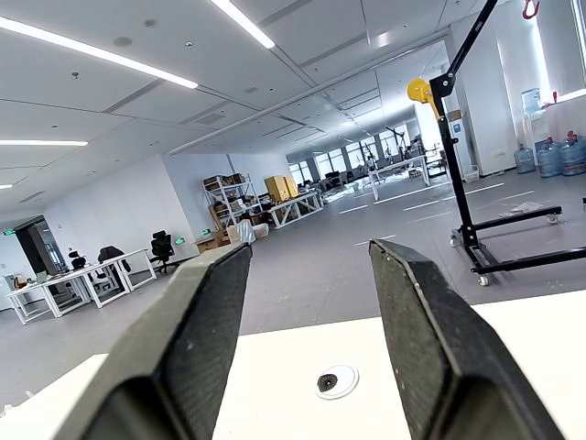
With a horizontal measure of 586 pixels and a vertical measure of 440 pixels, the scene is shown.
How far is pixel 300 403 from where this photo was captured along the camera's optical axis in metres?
0.330

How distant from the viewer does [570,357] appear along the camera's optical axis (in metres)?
0.273

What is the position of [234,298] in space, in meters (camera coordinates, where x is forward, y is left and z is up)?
(0.084, 0.021, -0.020)

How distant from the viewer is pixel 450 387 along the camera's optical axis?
2.42 inches

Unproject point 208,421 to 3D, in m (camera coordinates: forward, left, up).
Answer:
(0.070, 0.024, -0.047)

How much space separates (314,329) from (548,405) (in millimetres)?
306

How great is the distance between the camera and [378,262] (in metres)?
0.090

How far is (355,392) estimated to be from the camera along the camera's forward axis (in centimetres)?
32.0

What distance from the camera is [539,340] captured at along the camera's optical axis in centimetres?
30.6

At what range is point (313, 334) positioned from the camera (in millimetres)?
462

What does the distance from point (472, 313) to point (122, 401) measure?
7.4 cm

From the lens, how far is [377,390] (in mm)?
314

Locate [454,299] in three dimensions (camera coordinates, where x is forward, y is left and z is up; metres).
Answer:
(0.064, -0.035, -0.015)

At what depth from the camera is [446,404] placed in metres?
0.062
